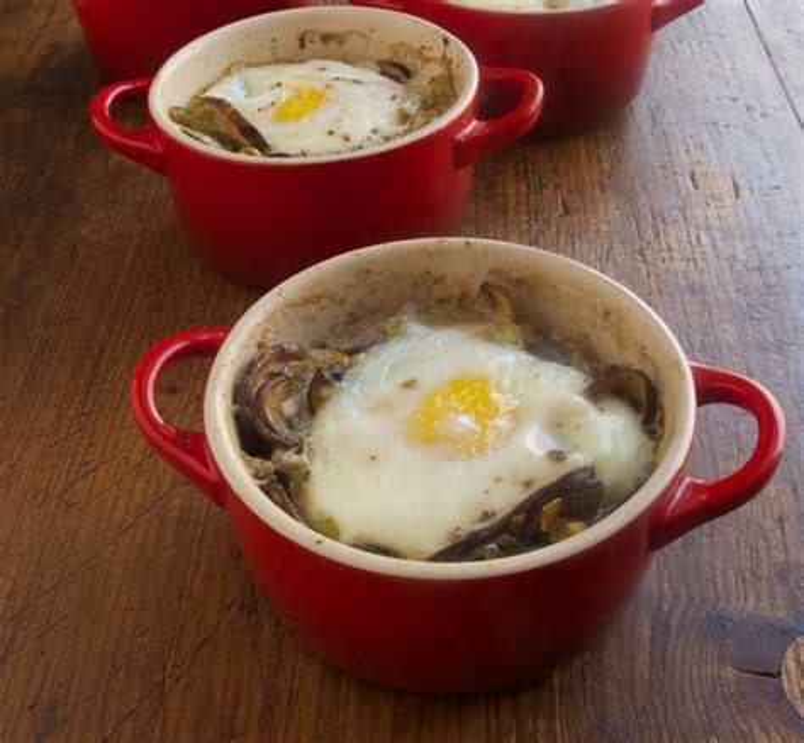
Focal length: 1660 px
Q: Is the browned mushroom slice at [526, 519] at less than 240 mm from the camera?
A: No
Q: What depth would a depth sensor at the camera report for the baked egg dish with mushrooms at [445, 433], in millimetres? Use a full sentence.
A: From where the picture was taken, the baked egg dish with mushrooms at [445, 433] is about 371 mm away.
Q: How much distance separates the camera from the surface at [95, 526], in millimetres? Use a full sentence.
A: The depth of the surface at [95, 526] is 415 mm.
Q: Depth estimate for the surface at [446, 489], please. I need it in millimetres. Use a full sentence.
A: Relative to the camera, the surface at [446, 489] sits at a depth of 360 mm.
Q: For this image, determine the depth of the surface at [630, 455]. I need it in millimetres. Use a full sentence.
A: The surface at [630, 455] has a depth from the camera of 369 mm.
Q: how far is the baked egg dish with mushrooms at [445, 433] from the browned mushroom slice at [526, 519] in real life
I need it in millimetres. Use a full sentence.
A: The distance separating the browned mushroom slice at [526, 519] and the baked egg dish with mushrooms at [445, 433] is roughly 30 mm.
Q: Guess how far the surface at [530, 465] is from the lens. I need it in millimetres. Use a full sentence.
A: Relative to the camera, the surface at [530, 465] sits at a depth of 365 mm.
